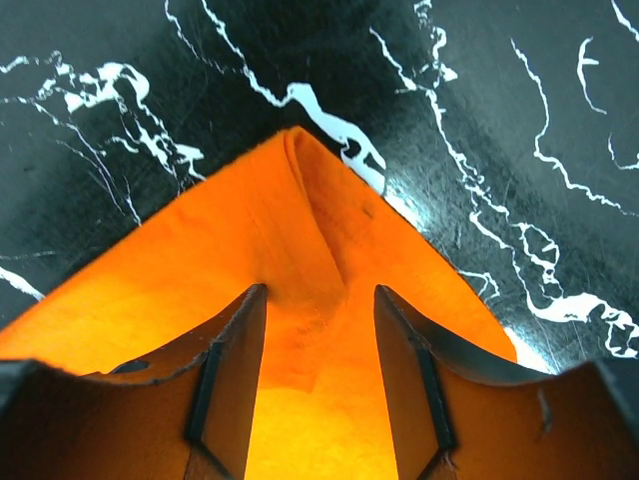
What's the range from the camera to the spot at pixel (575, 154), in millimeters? about 149 mm
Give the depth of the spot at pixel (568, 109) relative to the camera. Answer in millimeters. about 142 mm
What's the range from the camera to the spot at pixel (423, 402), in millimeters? about 79 mm
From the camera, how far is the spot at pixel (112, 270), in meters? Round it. about 0.16 m
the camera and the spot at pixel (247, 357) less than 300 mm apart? yep
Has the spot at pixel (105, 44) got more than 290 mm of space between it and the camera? nope
